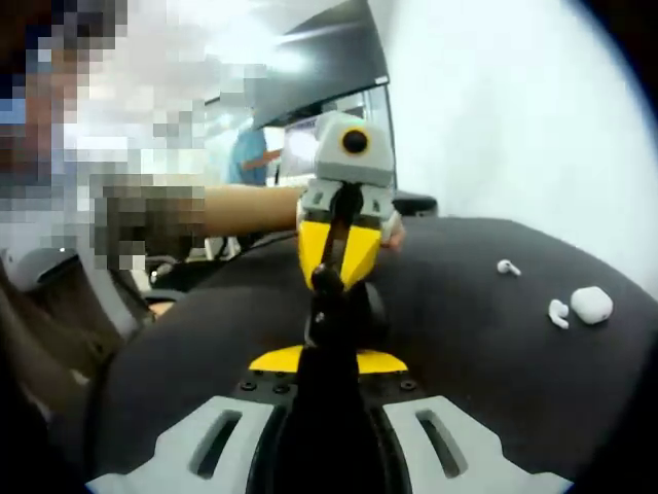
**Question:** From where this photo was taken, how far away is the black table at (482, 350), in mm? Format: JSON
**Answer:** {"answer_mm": 105}

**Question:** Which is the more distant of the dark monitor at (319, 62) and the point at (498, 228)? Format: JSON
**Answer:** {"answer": "dark monitor at (319, 62)"}

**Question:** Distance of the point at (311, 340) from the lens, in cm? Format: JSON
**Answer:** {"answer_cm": 10.3}

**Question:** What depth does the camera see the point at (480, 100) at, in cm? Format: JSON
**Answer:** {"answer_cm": 50.2}

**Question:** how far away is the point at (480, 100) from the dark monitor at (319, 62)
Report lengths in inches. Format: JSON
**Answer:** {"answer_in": 23.0}

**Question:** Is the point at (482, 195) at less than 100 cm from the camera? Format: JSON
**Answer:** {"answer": true}

